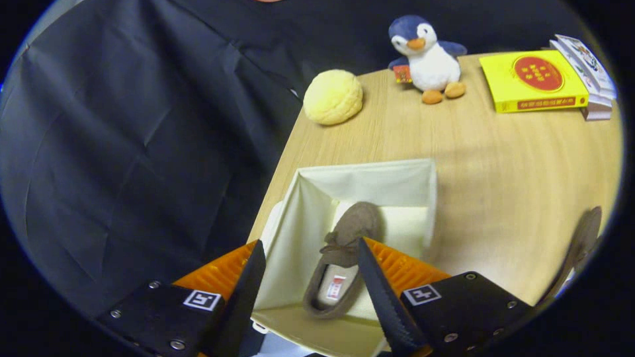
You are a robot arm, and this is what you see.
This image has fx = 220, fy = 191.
Input: Does the yellow bun-shaped toy near (x=333, y=94) fit in 0.09 meters of space side to side? Answer yes or no.
Output: No
Input: Tell me the distance between the camera and the white box near (x=395, y=184). Measure in meters. Leave out the unit.
Output: 0.257
Input: Range to the yellow bun-shaped toy near (x=333, y=94)? Measure in meters. Leave out the unit.
Output: 0.481
